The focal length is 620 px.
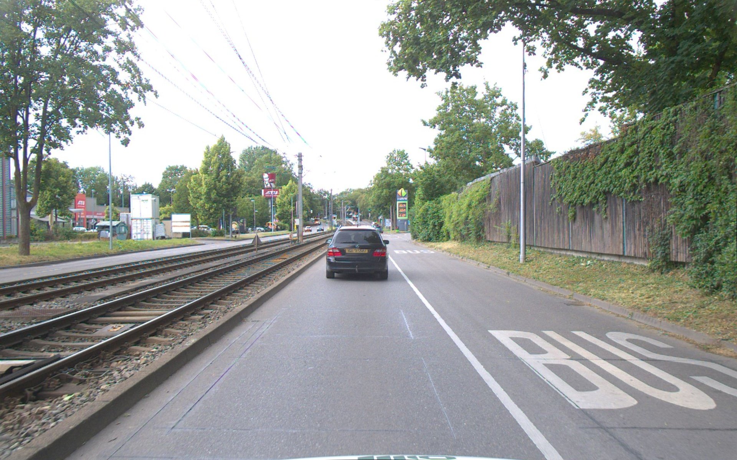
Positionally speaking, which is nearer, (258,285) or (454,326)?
(454,326)

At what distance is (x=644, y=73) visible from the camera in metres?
16.5

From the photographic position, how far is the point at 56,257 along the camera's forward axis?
105ft

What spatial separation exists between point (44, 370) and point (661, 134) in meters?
11.8

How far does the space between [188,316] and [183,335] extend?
1.90 m

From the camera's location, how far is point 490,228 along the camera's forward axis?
30943 mm

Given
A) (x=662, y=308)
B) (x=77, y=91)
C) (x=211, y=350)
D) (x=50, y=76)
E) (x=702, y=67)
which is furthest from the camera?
(x=77, y=91)

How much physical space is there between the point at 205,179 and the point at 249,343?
67555 mm

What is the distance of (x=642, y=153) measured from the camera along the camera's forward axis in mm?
13911

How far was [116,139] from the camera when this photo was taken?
109 feet

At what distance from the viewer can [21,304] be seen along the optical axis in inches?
456

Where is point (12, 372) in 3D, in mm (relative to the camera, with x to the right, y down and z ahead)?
(-3409, 1313, 5828)

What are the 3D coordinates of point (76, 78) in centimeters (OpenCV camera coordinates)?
(-1348, -636, 2799)

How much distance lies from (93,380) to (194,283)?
10166 mm

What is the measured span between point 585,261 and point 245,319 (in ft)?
37.2

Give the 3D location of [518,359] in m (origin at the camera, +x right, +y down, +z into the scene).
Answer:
(1.64, 1.45, 7.03)

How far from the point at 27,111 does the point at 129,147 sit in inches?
195

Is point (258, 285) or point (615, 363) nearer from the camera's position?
point (615, 363)

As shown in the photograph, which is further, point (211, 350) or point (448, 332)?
point (448, 332)

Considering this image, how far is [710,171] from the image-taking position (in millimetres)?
11091

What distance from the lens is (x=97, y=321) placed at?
992 centimetres

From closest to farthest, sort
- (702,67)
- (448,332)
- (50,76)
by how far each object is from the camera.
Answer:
(448,332) < (702,67) < (50,76)

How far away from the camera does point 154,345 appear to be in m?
7.62
